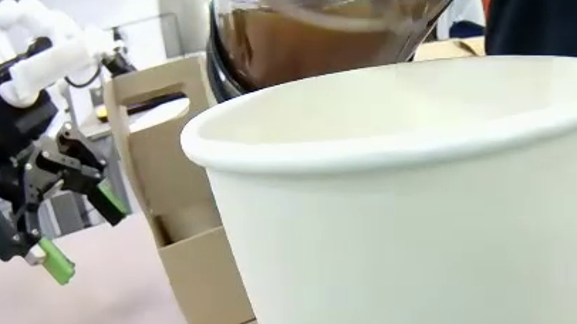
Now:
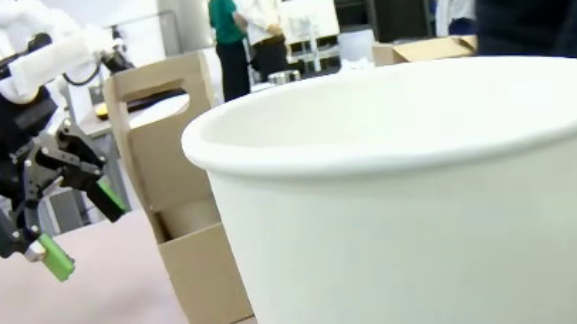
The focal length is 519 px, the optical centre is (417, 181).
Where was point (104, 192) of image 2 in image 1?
[104, 195]
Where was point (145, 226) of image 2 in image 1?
[145, 229]
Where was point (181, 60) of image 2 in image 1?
[181, 63]
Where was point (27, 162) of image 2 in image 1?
[28, 166]
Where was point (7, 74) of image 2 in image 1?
[8, 78]
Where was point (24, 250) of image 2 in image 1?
[25, 254]
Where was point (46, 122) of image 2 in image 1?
[46, 126]
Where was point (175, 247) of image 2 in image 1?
[175, 251]
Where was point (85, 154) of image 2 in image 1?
[86, 157]
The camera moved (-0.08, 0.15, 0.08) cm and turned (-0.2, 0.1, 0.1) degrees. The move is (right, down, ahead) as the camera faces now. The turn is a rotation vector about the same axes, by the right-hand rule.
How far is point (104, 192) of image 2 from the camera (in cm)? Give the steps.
Match in image 1: (104, 195)
Lens distortion: too large to triangulate
Depth by eye ≈ 41.5 cm
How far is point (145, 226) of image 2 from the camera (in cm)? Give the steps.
Match in image 1: (145, 229)
Lens distortion: too large to triangulate
Depth by eye ≈ 66.6 cm
